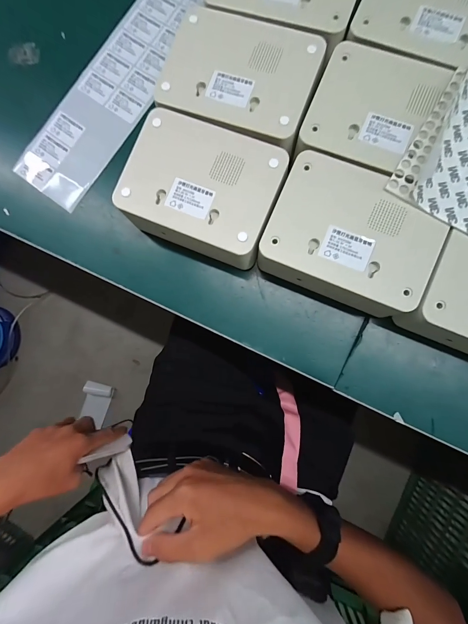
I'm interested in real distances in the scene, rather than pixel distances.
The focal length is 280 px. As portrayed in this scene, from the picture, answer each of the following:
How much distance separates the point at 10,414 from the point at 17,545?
3.054 feet

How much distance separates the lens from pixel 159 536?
26.7 centimetres

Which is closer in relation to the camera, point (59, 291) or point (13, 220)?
point (13, 220)

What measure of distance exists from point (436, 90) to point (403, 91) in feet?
0.085

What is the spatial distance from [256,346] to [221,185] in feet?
0.525

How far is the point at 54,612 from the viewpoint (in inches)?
9.50

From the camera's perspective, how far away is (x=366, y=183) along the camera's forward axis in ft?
0.774

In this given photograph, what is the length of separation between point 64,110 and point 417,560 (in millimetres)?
1215

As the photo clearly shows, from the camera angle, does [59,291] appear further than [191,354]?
Yes

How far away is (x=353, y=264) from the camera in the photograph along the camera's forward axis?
0.763 ft

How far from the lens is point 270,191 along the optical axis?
0.799ft

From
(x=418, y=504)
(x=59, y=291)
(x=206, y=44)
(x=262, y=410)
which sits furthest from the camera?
(x=59, y=291)

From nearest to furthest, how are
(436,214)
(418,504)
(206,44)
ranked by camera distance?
(436,214) → (206,44) → (418,504)

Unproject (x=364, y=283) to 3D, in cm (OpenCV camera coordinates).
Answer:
(10.9, -2.4, 23.0)

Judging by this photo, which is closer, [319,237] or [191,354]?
[319,237]

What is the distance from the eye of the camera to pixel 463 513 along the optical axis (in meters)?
0.690

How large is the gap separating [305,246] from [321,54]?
17.5 centimetres

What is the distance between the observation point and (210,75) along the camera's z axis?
255 mm

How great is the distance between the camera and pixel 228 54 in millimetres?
255

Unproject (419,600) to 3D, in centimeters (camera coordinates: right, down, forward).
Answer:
(18.3, 28.6, 27.3)

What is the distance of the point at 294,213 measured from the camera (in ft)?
0.791

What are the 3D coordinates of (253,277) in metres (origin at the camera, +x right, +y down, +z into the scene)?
(0.021, -0.037, 0.293)

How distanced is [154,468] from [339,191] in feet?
1.297
